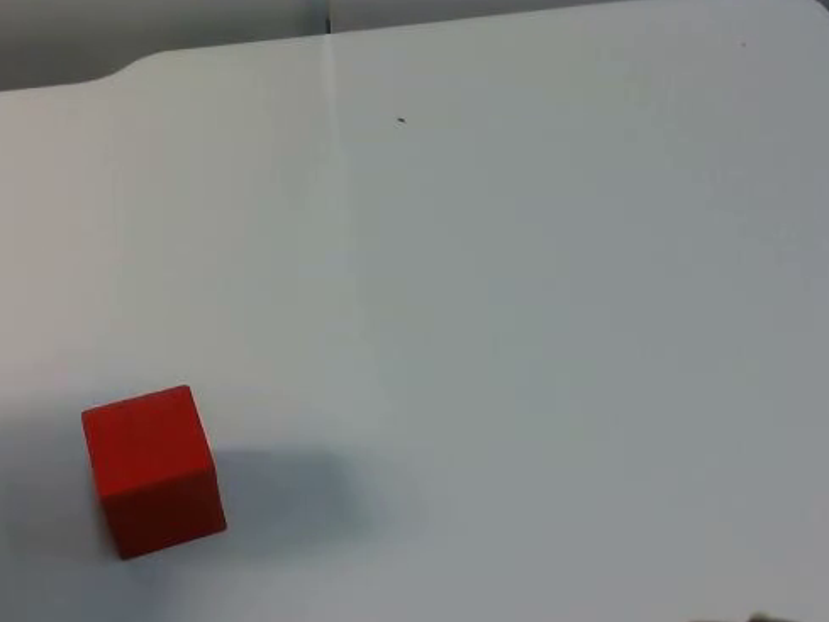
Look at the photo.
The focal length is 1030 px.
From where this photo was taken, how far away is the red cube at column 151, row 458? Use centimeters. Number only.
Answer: 43.5
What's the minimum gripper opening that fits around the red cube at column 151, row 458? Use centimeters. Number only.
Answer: 4.8
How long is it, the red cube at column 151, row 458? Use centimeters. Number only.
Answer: 6.7
